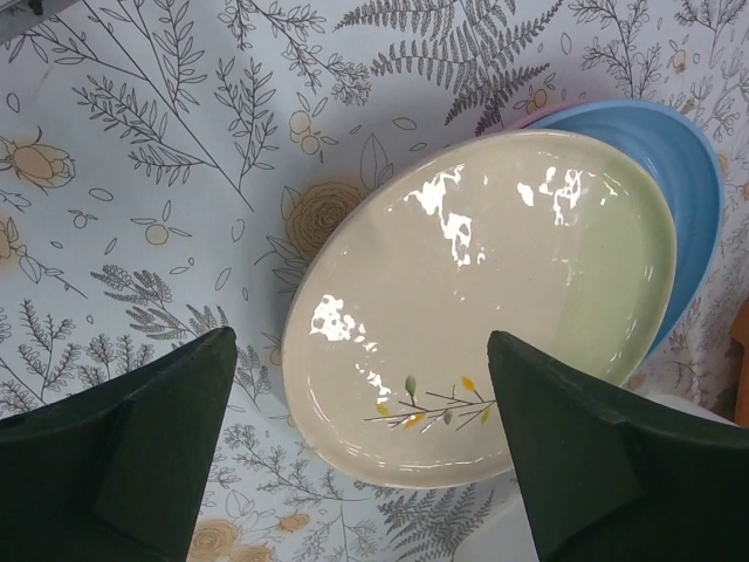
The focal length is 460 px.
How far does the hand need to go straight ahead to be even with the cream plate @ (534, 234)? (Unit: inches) Estimated 2.8 inches.
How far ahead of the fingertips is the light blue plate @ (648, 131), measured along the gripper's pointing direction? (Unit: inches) 4.8 inches forward.
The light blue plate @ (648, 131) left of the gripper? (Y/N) N
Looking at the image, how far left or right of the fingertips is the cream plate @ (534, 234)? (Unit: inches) Approximately 3.1 inches to the right.
